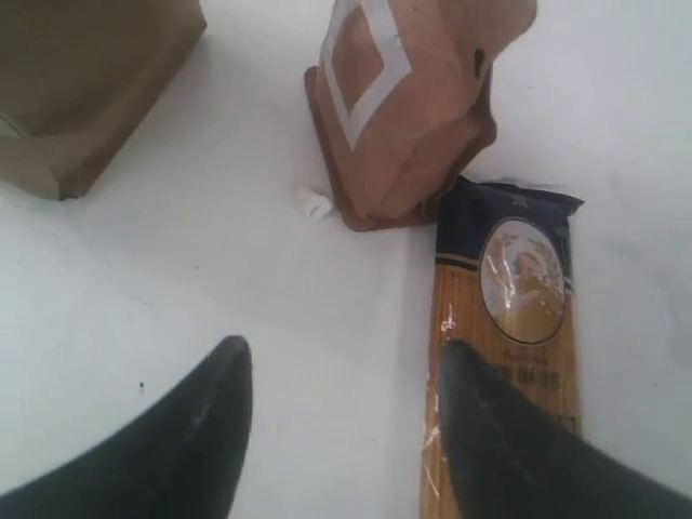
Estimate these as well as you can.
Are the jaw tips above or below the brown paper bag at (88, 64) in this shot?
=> below
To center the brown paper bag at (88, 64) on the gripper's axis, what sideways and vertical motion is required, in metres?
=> left: 0.117; up: 0.059
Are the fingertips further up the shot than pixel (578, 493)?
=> yes
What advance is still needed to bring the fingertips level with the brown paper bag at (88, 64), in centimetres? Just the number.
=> 16.2
